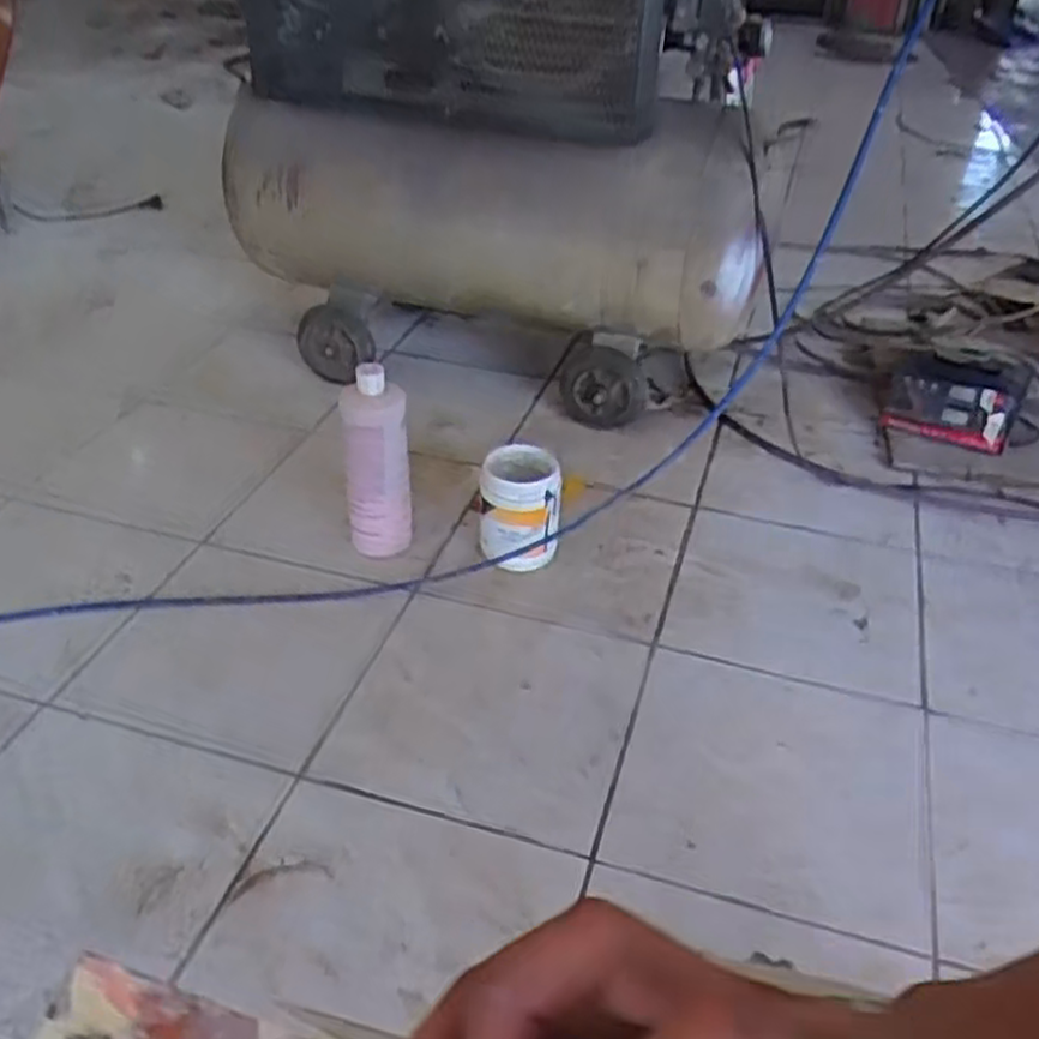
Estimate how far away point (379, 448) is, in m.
1.177
